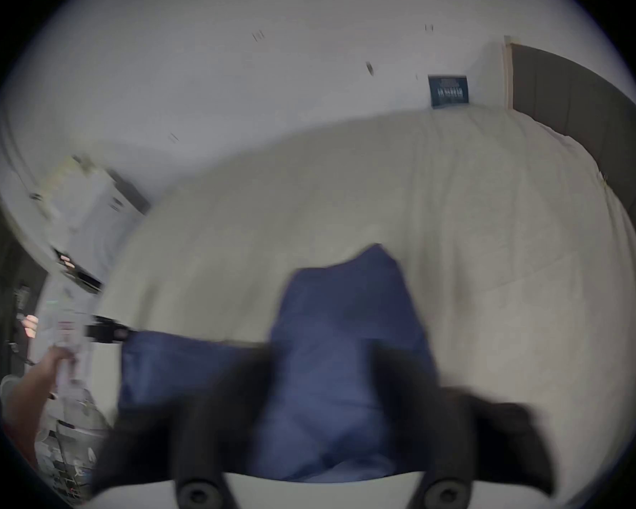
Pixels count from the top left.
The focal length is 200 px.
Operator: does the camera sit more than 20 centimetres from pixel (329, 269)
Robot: yes
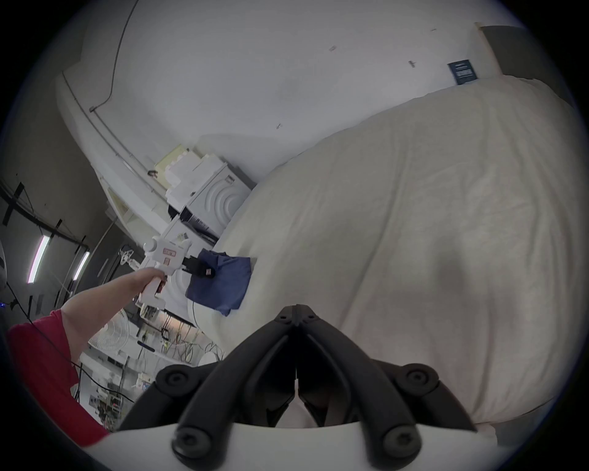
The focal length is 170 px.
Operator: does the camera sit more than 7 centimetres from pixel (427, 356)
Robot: yes
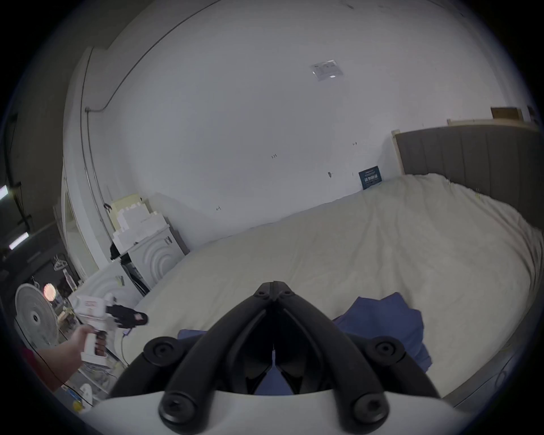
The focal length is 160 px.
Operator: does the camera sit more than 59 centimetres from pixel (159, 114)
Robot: yes
